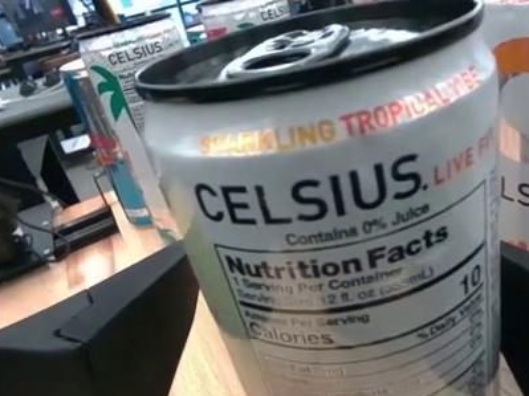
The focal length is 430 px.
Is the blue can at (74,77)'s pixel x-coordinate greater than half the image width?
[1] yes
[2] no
[2] no
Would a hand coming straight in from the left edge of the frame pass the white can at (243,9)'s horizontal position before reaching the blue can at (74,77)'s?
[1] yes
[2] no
[2] no
